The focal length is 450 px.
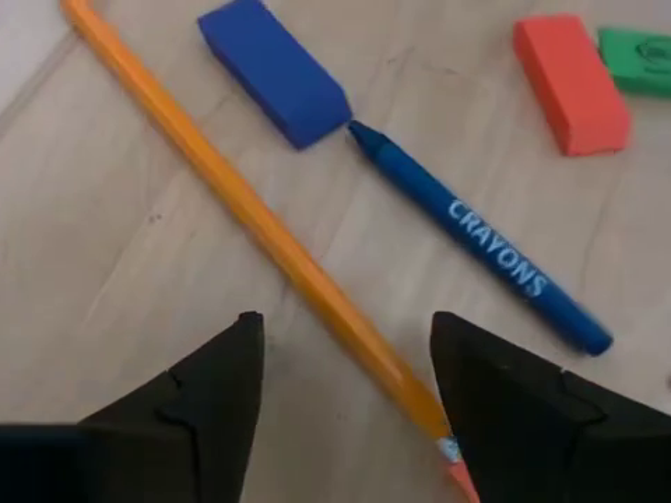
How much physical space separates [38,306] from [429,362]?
0.327 ft

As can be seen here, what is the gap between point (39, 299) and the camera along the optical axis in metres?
0.107

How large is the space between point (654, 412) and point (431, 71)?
0.116m

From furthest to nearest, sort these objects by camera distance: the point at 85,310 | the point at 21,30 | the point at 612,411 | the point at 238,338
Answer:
the point at 21,30 > the point at 85,310 > the point at 238,338 > the point at 612,411

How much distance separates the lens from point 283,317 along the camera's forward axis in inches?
4.54

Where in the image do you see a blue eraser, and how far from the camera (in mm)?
[271, 70], 130 mm

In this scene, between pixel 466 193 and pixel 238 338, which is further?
pixel 466 193

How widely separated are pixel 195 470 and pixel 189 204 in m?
0.079

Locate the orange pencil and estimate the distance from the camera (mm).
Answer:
(271,239), 118 mm

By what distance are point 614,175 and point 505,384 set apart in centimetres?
10.1

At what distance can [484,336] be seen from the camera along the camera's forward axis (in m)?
0.093

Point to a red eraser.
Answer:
(571, 81)

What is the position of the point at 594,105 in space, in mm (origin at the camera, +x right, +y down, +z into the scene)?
(80, -45, 145)

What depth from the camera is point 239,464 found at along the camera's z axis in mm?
81

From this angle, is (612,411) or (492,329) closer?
(612,411)

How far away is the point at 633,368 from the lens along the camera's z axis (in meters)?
0.125

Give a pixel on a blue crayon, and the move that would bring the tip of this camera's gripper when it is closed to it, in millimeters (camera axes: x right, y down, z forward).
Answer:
[484,259], offset (37, -17, 15)

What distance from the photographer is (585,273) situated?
0.132 m

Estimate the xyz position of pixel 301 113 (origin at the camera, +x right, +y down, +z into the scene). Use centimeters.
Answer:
(-1.0, -3.9, 12.7)

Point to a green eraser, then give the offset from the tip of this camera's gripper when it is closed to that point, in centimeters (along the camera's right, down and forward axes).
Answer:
[668,63], offset (10.6, -8.1, 4.5)

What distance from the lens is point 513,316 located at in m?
0.125

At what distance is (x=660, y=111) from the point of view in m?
0.155
